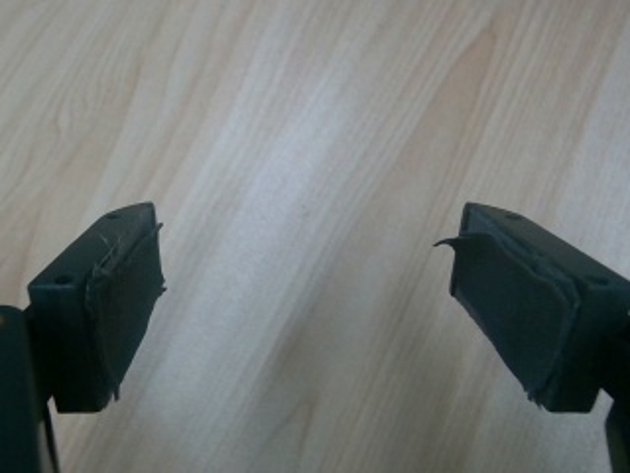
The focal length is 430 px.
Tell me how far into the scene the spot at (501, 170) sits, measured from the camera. Approximately 14.0 centimetres.
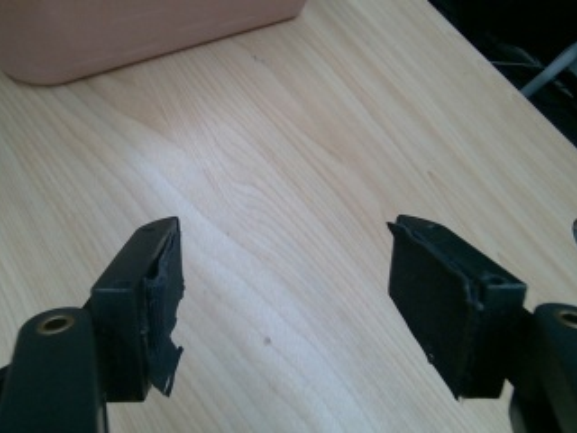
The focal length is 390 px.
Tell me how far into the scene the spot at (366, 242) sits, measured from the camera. Approximately 25.7 centimetres.
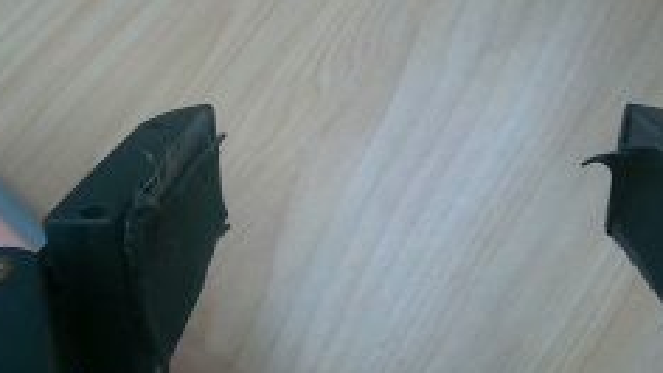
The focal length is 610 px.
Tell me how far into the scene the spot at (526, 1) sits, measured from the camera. Approximately 23.9 centimetres.
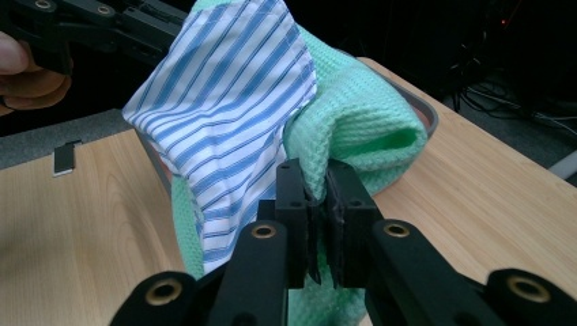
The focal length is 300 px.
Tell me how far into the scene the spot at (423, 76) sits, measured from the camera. Approximately 152.7 centimetres.
